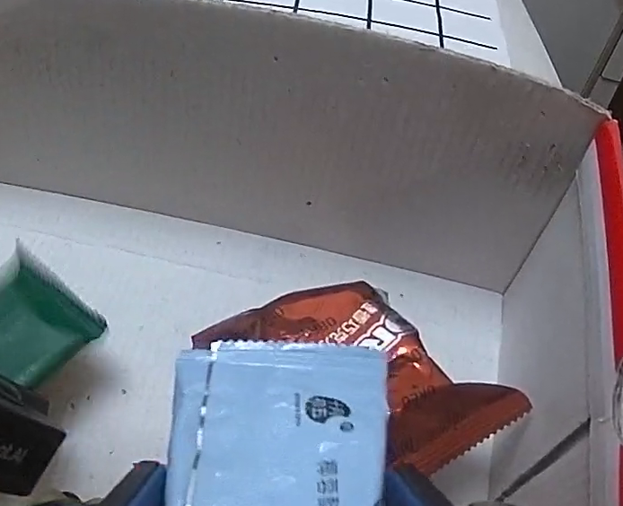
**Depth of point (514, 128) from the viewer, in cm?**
Depth: 22.9 centimetres.

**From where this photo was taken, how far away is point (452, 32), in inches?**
16.9 inches, roughly.

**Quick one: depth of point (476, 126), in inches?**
Looks like 9.1 inches.

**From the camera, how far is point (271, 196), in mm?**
About 276 millimetres from the camera.

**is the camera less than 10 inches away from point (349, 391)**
Yep

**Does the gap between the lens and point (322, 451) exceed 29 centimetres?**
Nope

